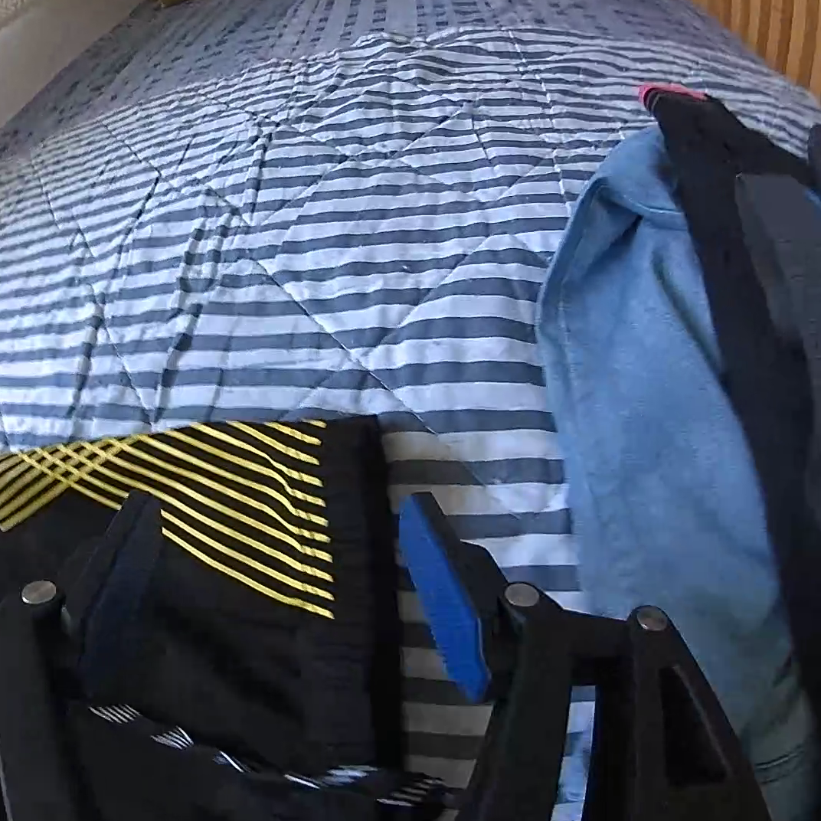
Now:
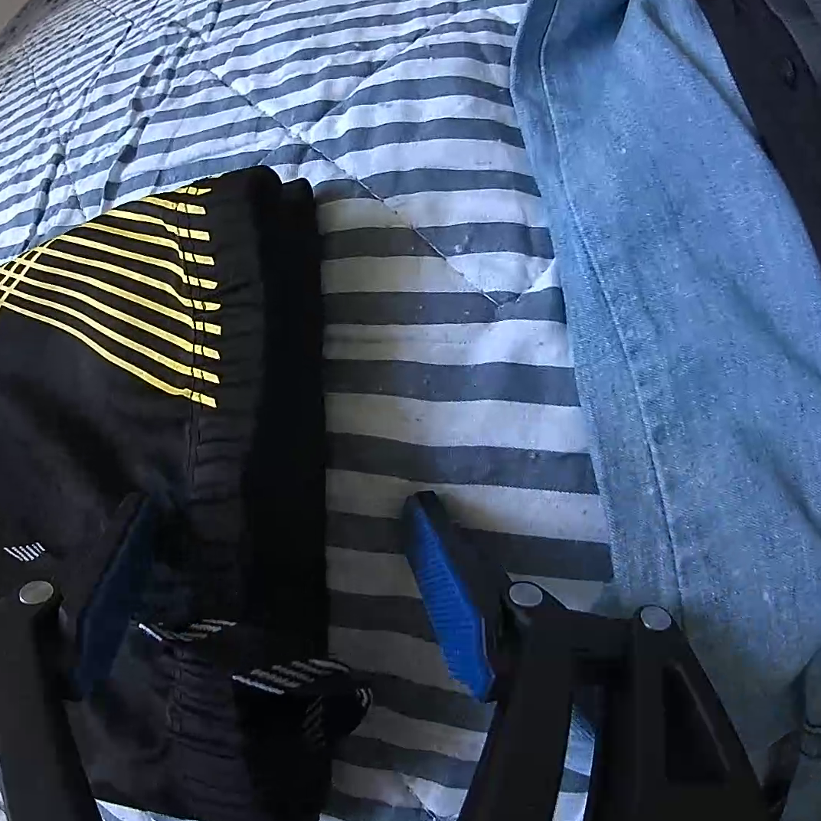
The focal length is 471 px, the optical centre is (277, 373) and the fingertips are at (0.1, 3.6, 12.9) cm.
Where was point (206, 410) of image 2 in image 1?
[323, 620]
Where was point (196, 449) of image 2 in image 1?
[314, 649]
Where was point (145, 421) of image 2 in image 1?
[256, 623]
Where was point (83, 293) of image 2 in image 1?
[174, 498]
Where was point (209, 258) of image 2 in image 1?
[320, 500]
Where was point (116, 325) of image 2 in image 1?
[216, 535]
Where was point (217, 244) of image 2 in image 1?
[330, 492]
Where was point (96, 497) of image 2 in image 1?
[206, 676]
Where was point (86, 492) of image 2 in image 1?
[194, 670]
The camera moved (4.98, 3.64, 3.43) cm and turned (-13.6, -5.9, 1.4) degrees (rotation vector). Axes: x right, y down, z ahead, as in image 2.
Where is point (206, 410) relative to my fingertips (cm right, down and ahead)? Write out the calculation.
Match in image 1: (323, 620)
Lens distortion: significant, but it mostly cancels in the depth
With the camera's turn undone = (323, 620) rotated by (13.6, 5.9, -1.4) degrees = (371, 492)
Shift in x = 371 − 206 = 165 px
Pixels from centre = 371 − 277 = 94 px
Depth = (focal length × move right − pixels from centre × move ahead) ÷ shift = (471 × 4.98 − 94 × 3.43) ÷ 165 = (2345.58 − 322.42) ÷ 165 = 2023.16 ÷ 165 = 12.3 cm
Right of the camera = (x − centre x) × depth ÷ focal length = (206 − 277) × 12.3 ÷ 471 = -1.9 cm
Down from the camera = (y − centre y) × depth ÷ focal length = (410 − 373) × 12.3 ÷ 471 = 1.0 cm
From the fingertips = (right, down, depth) − fingertips = (-1.9, 1.0, 12.3) − (0.1, 3.6, 12.9) = (-2.0, -2.6, -0.6) cm
Is that point where the fingertips would close? no
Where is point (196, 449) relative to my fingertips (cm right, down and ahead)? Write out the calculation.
Match in image 1: (314, 649)
Lens distortion: significant, but it mostly cancels in the depth
With the camera's turn undone = (314, 649) rotated by (13.6, 5.9, -1.4) degrees = (362, 516)
Shift in x = 362 − 196 = 166 px
Pixels from centre = 362 − 277 = 85 px
Depth = (focal length × move right − pixels from centre × move ahead) ÷ shift = (471 × 4.98 − 85 × 3.43) ÷ 166 = (2345.58 − 291.55) ÷ 166 = 2054.03 ÷ 166 = 12.4 cm
Right of the camera = (x − centre x) × depth ÷ focal length = (196 − 277) × 12.4 ÷ 471 = -2.1 cm
Down from the camera = (y − centre y) × depth ÷ focal length = (449 − 373) × 12.4 ÷ 471 = 2.0 cm
From the fingertips = (right, down, depth) − fingertips = (-2.1, 2.0, 12.4) − (0.1, 3.6, 12.9) = (-2.2, -1.6, -0.5) cm
Is that point where the fingertips would close? maybe
